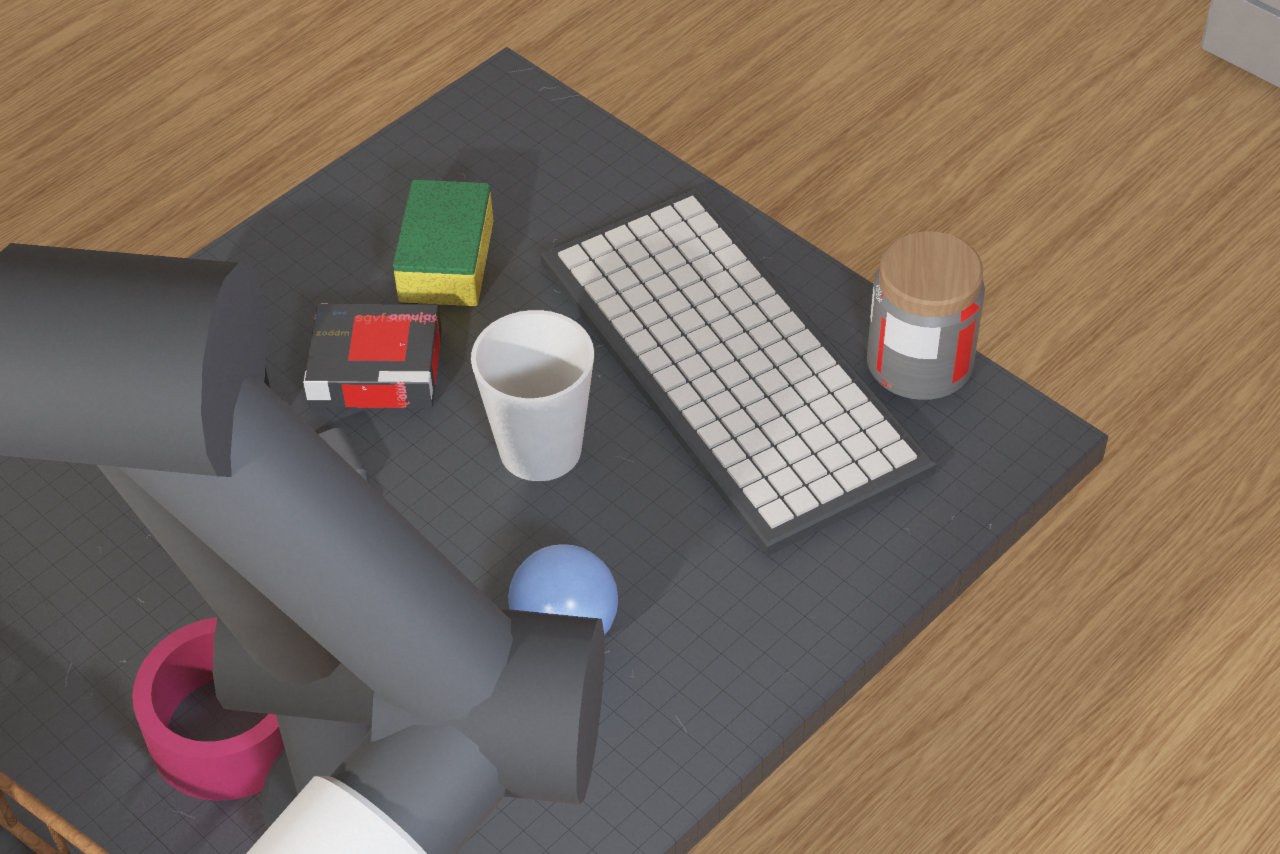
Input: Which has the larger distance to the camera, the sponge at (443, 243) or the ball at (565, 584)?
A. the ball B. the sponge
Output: B
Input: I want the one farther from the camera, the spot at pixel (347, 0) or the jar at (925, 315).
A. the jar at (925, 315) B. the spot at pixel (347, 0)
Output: B
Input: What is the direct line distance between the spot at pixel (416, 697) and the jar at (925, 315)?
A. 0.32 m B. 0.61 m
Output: B
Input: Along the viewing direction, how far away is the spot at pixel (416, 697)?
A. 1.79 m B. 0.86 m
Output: B
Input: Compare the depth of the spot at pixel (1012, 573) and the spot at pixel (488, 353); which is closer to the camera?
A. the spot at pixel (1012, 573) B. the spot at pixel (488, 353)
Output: B
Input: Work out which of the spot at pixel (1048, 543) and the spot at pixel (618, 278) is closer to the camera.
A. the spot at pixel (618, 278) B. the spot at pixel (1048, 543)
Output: A
